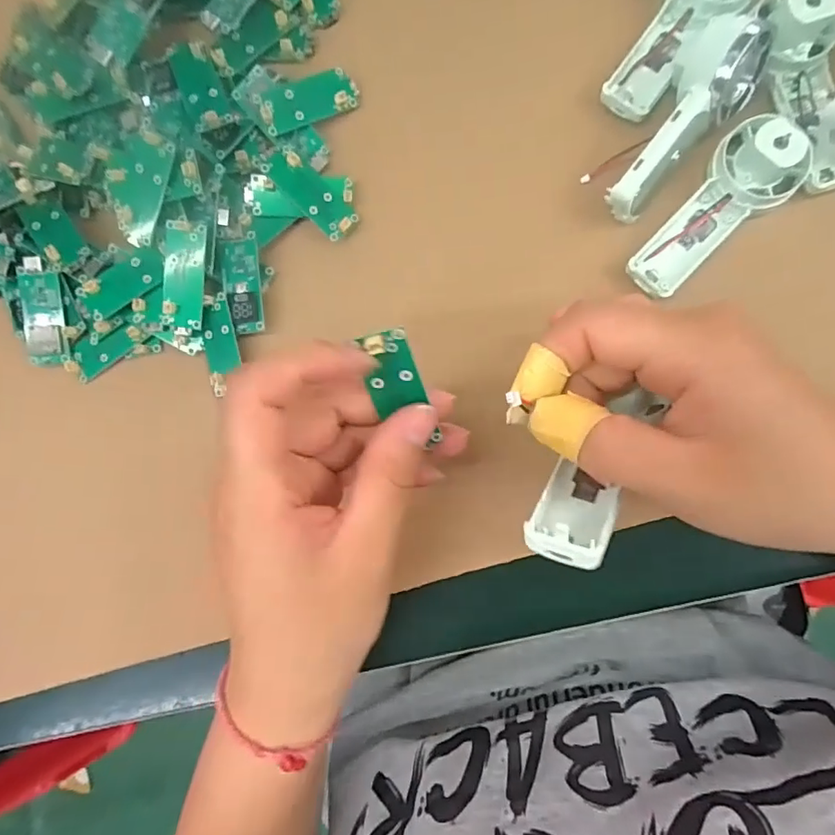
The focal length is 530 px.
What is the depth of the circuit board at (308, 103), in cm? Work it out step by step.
Edge pixels: (259, 116), (354, 83)
Real size ≈ 4.9 cm
Apparent size = √((354 - 259)² + (116 - 83)²) = 101 px
Distance from the camera = focal length · real size / apparent size = 530 · 4.9 / 101 = 25.7 cm
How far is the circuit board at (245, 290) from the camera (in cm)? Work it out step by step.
Edge pixels: (237, 239), (248, 335)
Real size ≈ 4.7 cm
Apparent size = √((248 - 237)² + (335 - 239)²) = 97 px
Distance from the camera = focal length · real size / apparent size = 530 · 4.7 / 97 = 25.7 cm
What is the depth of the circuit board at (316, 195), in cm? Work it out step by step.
Edge pixels: (274, 153), (351, 229)
Real size ≈ 5.2 cm
Apparent size = √((351 - 274)² + (229 - 153)²) = 108 px
Distance from the camera = focal length · real size / apparent size = 530 · 5.2 / 108 = 25.5 cm
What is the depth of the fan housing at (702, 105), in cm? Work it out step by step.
Edge pixels: (738, 14), (632, 220)
Real size ≈ 10.4 cm
Apparent size = √((738 - 632)² + (220 - 14)²) = 232 px
Distance from the camera = focal length · real size / apparent size = 530 · 10.4 / 232 = 23.8 cm
